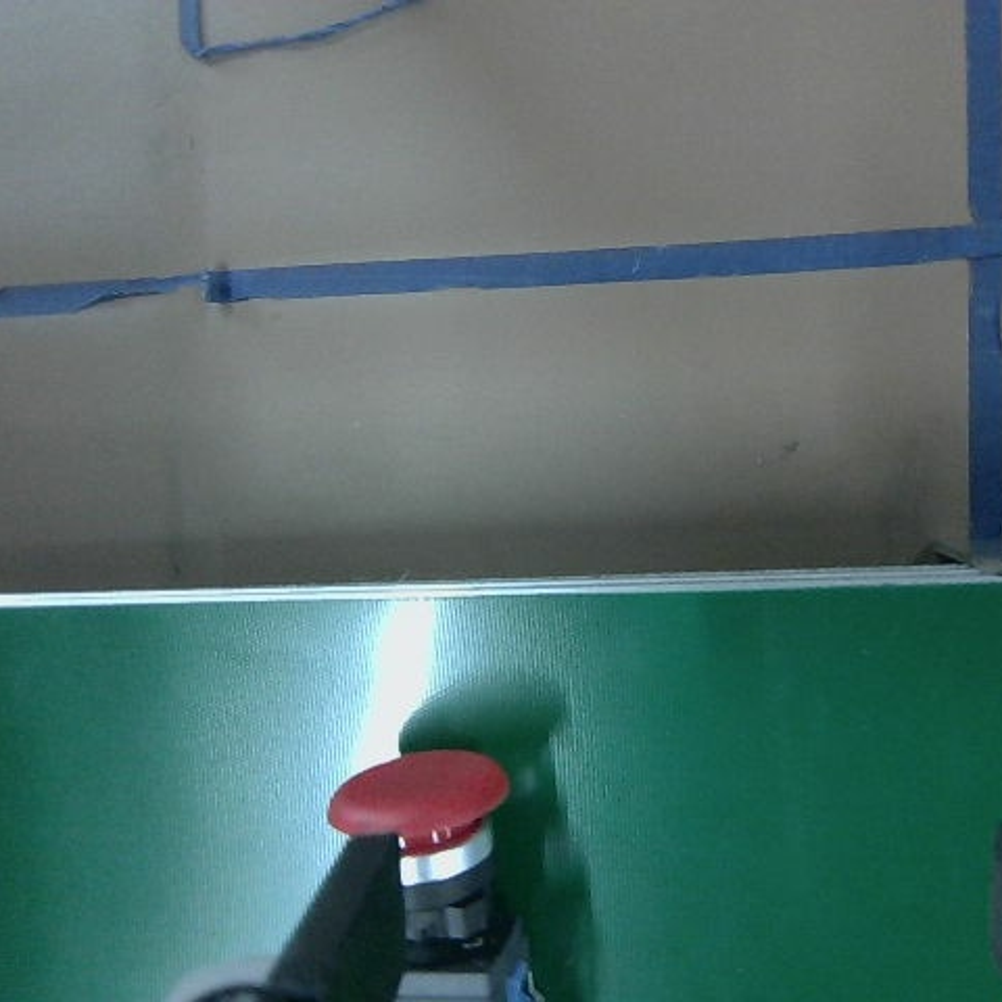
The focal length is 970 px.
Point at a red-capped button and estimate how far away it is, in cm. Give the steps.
Pixel: (428, 798)
Edge pixels: (341, 830), (505, 775)
Apparent size = √((505 − 341)² + (830 − 775)²) = 173 px
Real size ≈ 3.8 cm
Depth = focal length × real size / apparent size = 970 × 3.8 / 173 = 21.3 cm
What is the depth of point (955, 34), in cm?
27.7
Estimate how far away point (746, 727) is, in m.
0.220
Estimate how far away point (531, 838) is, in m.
0.229
